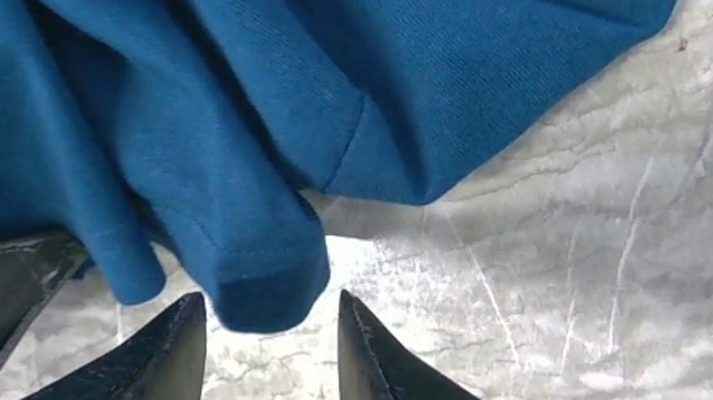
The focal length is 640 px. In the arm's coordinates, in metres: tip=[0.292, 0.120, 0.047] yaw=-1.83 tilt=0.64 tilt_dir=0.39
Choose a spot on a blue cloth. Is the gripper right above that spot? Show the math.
Blue cloth: at (120, 44)
Spot straight below the gripper: (277, 301)
Gap right in the picture ≈ -0.025 m
Gap up in the picture ≈ 0.060 m
Picture right, in the arm's axes = (cos(yaw), sin(yaw)) = (cos(-1.83), sin(-1.83)) = (-0.256, -0.967)
Picture up, in the arm's axes = (-sin(yaw), cos(yaw)) = (0.967, -0.256)
Move = gap right × picture right + gap up × picture up = -0.025 × (-0.256, -0.967) + 0.060 × (0.967, -0.256) = (0.064, 0.009) m
New position = tip + move = (0.292, 0.120) + (0.064, 0.009) = (0.356, 0.129) m
Length of the move = √(0.064² + 0.009²) = 0.065 m
Lined up (within 0.02 m)? 0.065 ≥ 0.02, so no
